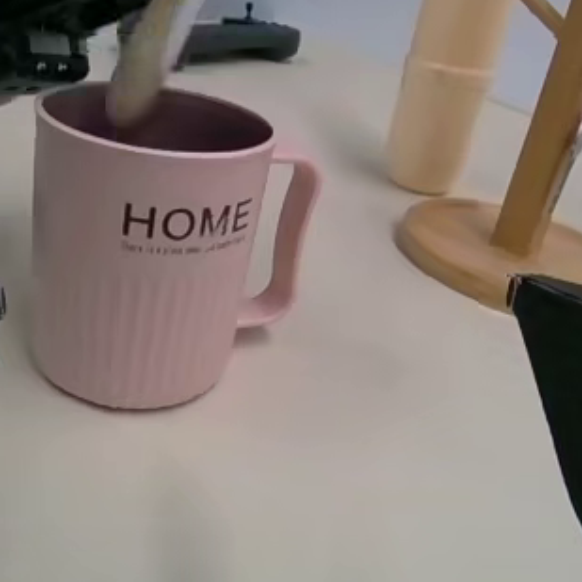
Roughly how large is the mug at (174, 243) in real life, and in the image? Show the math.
Actual size ≈ 11.7 cm
Endpoints: (170, 405), (179, 91)
Size in the image = sqrt((179 - 170)^2 + (405 - 91)^2) = 314 px
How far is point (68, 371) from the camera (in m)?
0.255
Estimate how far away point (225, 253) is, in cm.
24.2
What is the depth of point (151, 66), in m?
0.236
